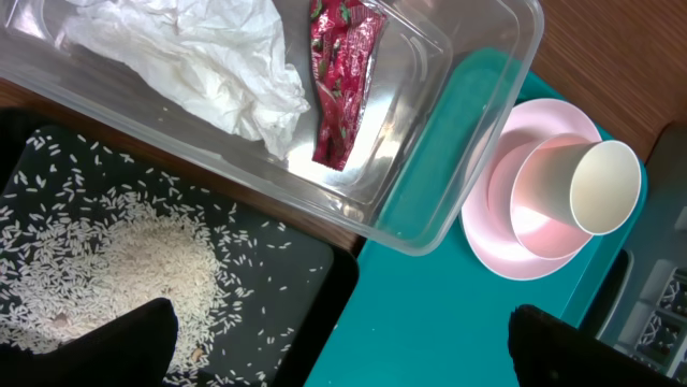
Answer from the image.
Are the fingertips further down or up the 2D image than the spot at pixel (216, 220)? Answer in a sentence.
The fingertips are further down in the 2D image.

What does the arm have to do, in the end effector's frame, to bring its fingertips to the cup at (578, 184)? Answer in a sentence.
Using the gripper's own axes, the move from the fingertips to the cup at (578, 184) is 19.4 centimeters to the right, 4.7 centimeters down and 19.2 centimeters forward.

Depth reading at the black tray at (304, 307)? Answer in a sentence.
It's roughly 32.3 centimeters from the lens.

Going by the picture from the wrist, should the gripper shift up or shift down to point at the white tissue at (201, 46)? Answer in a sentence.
It has to go up to point at the white tissue at (201, 46).

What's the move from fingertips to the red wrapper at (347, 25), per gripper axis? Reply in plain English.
0.1 centimeters to the right, 7.1 centimeters up and 21.4 centimeters forward, gripper frame.

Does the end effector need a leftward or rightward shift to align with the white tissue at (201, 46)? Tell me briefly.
Left!

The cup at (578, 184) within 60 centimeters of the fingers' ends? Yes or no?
Yes.

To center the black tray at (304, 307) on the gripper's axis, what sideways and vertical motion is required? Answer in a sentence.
To center the black tray at (304, 307) on the tool axis, the gripper moves 3.8 centimeters to the left and 16.4 centimeters down.

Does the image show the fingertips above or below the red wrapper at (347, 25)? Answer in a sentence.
The fingertips appear below the red wrapper at (347, 25) in the image.

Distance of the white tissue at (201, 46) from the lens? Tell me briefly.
Depth: 23.3 centimeters.

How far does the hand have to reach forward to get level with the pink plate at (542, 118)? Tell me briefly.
27.7 centimeters from the fingertips.

